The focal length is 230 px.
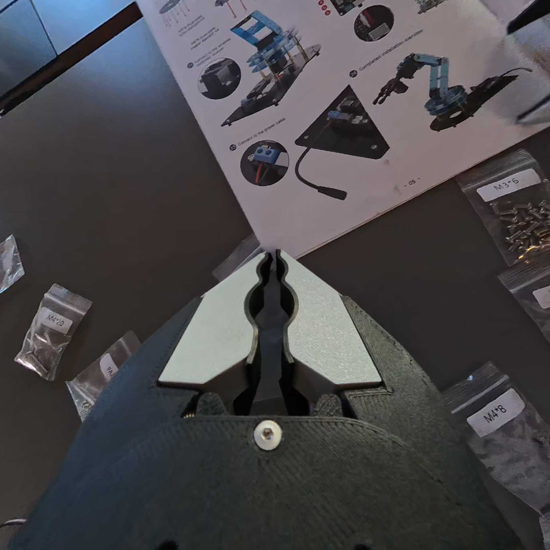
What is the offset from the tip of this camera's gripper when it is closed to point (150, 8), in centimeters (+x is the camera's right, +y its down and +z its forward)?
(-10.7, -21.6, 4.7)

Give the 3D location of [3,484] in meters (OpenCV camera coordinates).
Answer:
(-0.189, 0.146, 0.161)

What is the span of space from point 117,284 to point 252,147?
0.463 ft

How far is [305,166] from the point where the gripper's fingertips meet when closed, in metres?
0.07

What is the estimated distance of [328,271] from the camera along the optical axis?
148mm

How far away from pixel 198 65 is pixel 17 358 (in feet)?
0.87

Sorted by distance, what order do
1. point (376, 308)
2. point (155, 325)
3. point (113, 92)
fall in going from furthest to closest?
point (113, 92) → point (155, 325) → point (376, 308)

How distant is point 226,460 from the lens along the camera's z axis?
0.153ft

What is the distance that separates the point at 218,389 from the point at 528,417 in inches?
6.48

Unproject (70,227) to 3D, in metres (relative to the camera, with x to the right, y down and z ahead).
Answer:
(-0.162, -0.038, 0.183)

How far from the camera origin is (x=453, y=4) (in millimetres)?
154

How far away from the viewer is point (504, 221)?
0.14m

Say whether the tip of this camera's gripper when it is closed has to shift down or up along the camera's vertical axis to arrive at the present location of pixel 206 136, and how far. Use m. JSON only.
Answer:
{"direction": "up", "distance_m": 0.090}

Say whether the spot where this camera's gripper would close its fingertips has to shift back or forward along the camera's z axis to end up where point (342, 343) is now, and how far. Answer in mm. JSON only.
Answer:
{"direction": "back", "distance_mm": 77}

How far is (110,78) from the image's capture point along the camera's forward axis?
197mm

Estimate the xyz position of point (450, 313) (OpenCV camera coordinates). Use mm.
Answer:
(102, 22, 134)

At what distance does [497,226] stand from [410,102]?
9.6 centimetres

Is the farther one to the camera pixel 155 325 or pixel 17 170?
pixel 17 170

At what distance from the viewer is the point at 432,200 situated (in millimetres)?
144

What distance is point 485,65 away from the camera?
14.7cm

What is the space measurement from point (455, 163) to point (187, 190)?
17.9 centimetres

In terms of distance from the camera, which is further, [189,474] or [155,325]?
[155,325]

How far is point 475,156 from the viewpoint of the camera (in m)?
0.14

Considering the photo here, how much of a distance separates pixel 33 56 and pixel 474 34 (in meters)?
0.36

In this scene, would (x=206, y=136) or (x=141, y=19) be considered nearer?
(x=206, y=136)

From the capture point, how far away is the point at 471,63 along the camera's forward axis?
0.486ft

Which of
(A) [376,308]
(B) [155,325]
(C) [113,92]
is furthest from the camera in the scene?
(C) [113,92]
